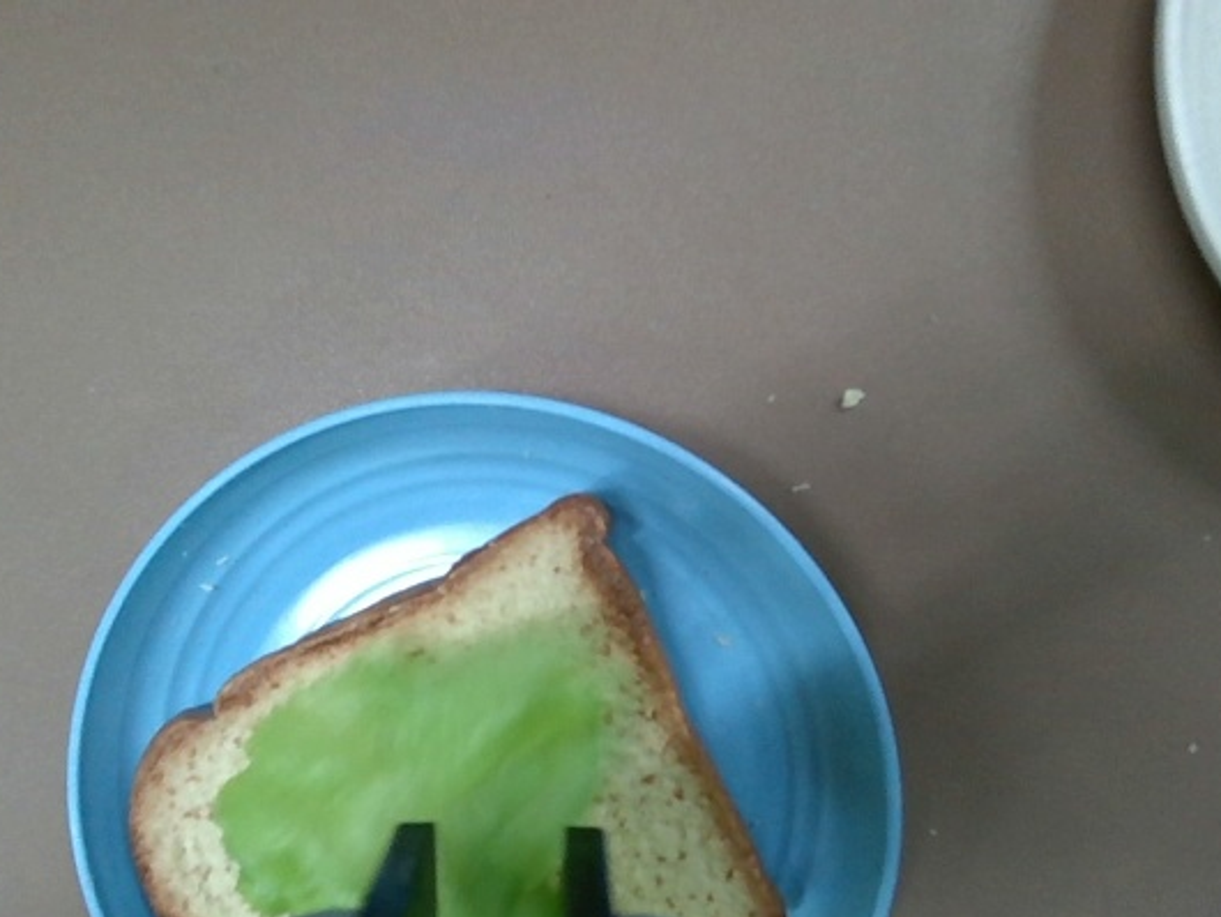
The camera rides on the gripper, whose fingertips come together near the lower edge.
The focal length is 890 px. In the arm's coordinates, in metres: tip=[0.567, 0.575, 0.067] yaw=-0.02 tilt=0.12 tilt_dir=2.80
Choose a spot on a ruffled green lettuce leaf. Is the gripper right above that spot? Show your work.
Ruffled green lettuce leaf: at (429, 759)
Where the gripper would land: (528, 815)
Gap right in the image ≈ -0.022 m
Gap up in the image ≈ 0.012 m
Image right, in the arm's axes = (cos(yaw), sin(yaw)) = (cos(-0.02), sin(-0.02)) = (1.000, -0.020)
Image up, in the arm's axes = (-sin(yaw), cos(yaw)) = (0.020, 1.000)
Move = gap right × image right + gap up × image up = -0.022 × (1.000, -0.020) + 0.012 × (0.020, 1.000) = (-0.022, 0.012) m
Goal = tip + move = (0.567, 0.575) + (-0.022, 0.012) = (0.545, 0.587) m
Distance to move = √((-0.022)² + 0.012²) = 0.025 m
Lined up (within 0.02 m)? 0.025 ≥ 0.02, so no
